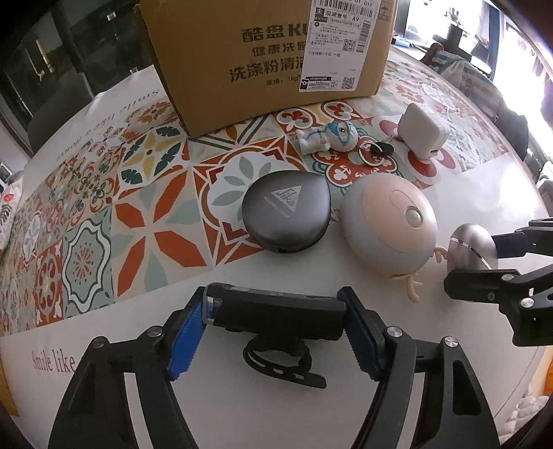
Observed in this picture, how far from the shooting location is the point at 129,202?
164mm

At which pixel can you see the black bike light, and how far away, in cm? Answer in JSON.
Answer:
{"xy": [277, 311], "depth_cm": 9.5}

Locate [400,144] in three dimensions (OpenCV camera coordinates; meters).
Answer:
(0.127, -0.091, 0.173)

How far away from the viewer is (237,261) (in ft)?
0.447

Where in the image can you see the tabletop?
[484, 193]

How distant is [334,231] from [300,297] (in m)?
0.059

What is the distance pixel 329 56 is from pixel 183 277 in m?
0.225

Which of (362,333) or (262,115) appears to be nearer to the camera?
(362,333)

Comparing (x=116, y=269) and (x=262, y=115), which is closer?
(x=116, y=269)

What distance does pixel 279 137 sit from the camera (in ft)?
0.592

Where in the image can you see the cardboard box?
[214,52]

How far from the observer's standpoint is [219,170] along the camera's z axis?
0.554 feet

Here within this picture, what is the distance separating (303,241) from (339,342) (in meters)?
0.065

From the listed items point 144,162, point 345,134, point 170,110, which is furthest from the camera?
point 170,110

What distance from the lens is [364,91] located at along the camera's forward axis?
0.633 ft

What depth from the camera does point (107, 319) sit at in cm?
12.2

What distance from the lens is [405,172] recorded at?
15.9 cm

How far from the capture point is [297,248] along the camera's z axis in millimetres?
119

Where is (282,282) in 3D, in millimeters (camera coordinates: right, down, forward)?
(5, 29, 129)

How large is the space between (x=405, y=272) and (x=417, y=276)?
3.0 centimetres
